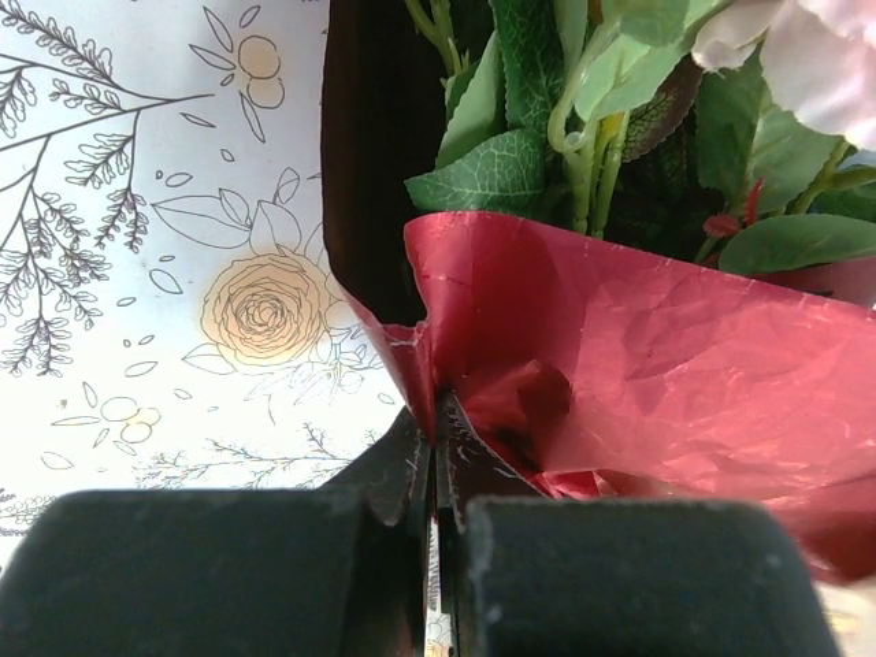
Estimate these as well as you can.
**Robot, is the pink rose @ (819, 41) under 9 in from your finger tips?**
yep

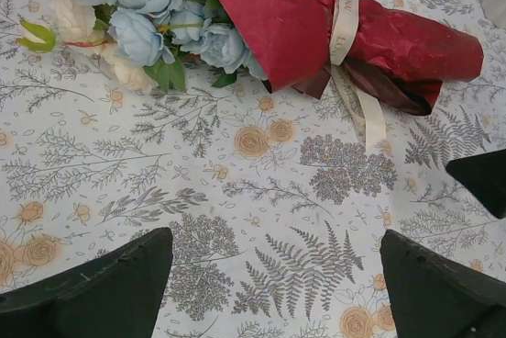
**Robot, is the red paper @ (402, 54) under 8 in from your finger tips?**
nope

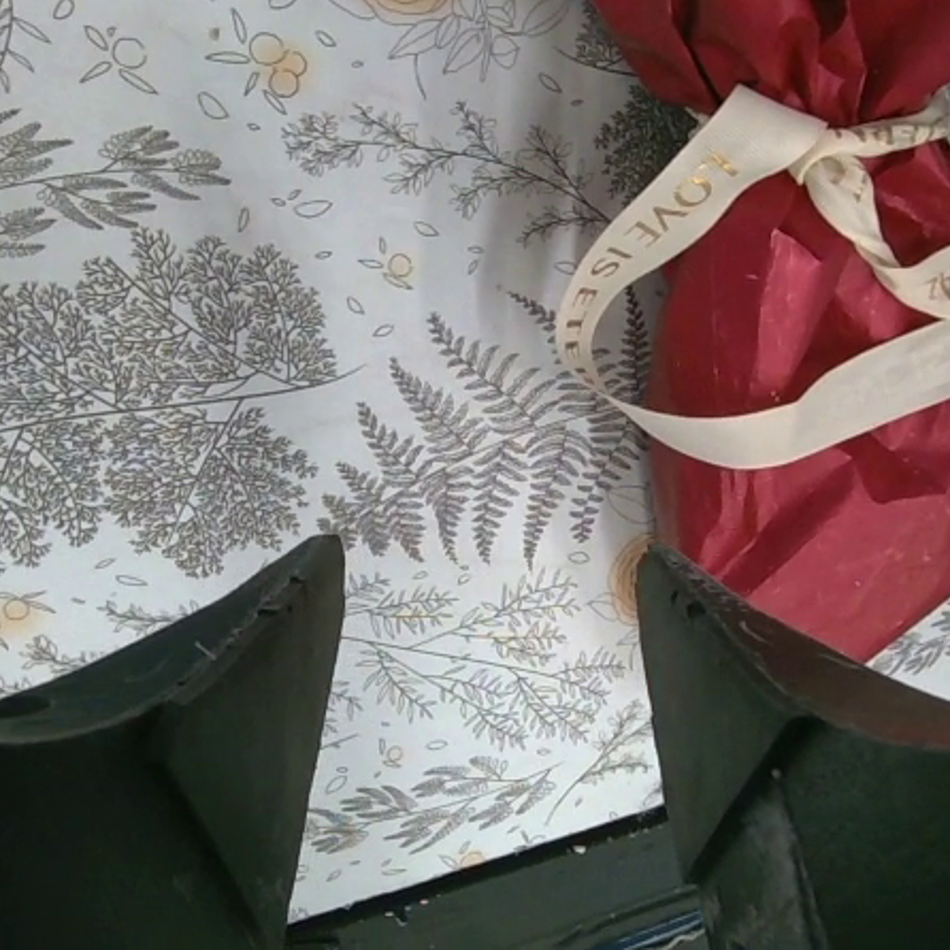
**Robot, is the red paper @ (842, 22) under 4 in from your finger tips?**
nope

